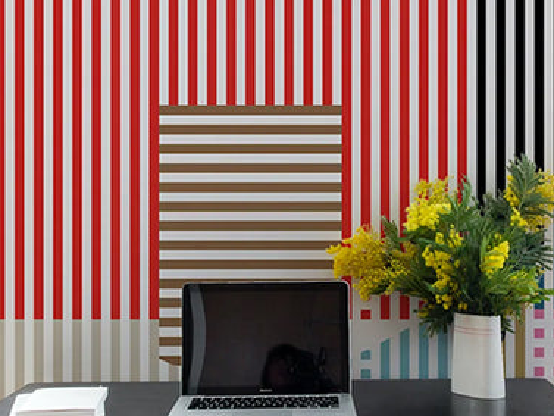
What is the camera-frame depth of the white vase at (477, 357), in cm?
212.1
